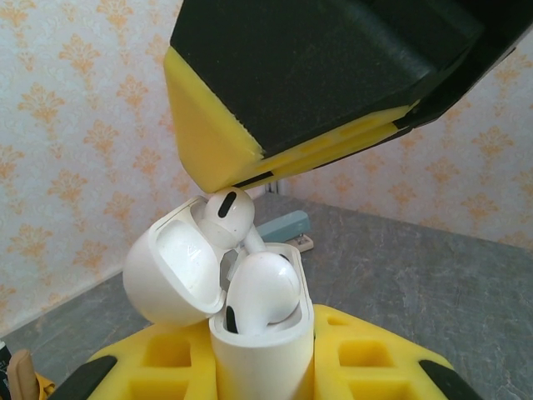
Quick one: is the lid at pixel [172, 264] under 0.01 metres wide? True or false? false
Distance of the lid at pixel [172, 264] from the lens? Tell me briefly. Depth: 0.067 metres.
